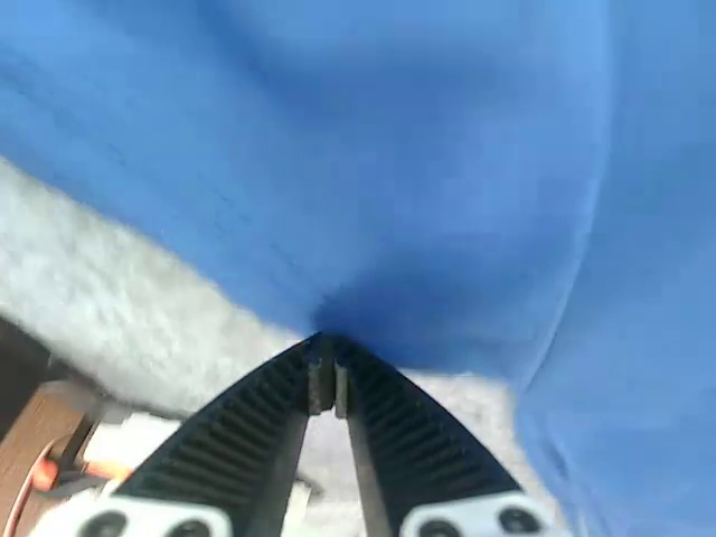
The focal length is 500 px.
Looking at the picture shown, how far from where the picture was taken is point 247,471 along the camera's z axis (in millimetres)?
86

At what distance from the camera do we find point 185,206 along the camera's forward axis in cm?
11.3

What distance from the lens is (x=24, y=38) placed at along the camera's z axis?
8.9 centimetres

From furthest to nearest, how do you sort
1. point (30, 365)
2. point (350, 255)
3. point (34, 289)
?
1. point (30, 365)
2. point (34, 289)
3. point (350, 255)

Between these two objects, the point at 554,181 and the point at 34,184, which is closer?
the point at 554,181

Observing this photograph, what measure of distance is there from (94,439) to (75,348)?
79 millimetres

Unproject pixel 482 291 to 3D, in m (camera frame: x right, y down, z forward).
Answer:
(0.025, 0.005, 0.113)

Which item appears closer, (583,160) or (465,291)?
(583,160)

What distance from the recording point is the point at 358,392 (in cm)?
11.0

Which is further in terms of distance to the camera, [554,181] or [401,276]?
[401,276]

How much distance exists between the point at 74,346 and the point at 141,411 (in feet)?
0.172

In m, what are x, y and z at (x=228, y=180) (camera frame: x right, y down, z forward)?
(-0.029, -0.018, 0.105)

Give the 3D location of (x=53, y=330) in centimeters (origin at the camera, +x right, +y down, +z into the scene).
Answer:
(-11.2, 2.2, 18.0)

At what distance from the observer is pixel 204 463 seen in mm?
86

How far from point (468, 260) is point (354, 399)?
4.0cm

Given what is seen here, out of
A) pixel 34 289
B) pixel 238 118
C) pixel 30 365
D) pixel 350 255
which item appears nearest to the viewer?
pixel 238 118

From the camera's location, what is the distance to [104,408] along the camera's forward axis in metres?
0.226

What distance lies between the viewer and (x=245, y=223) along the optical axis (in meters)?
0.113

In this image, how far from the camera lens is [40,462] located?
0.246 meters

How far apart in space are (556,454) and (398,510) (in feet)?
0.345

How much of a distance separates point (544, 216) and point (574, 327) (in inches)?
1.34

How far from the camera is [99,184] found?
11.1 centimetres

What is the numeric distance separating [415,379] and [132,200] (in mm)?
88
